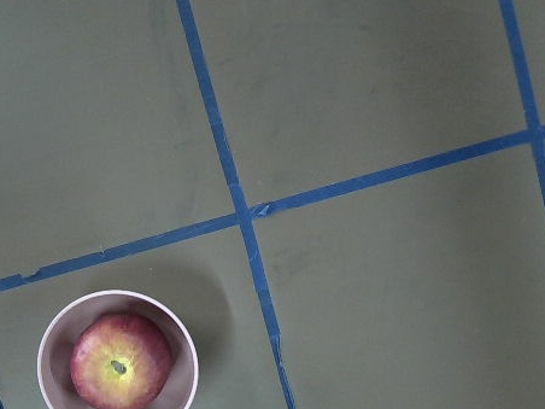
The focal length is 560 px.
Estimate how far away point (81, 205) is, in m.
0.453
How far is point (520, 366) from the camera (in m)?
0.456
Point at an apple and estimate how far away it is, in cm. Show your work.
Location: (121, 363)
Edge pixels: (77, 341), (163, 384)
Apparent span = √((163 - 77)² + (384 - 341)²) = 96 px
Physical span ≈ 7.1 cm
Depth = focal length × physical span / apparent span = 560 × 7.1 / 96 = 41.4 cm
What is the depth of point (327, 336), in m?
0.459
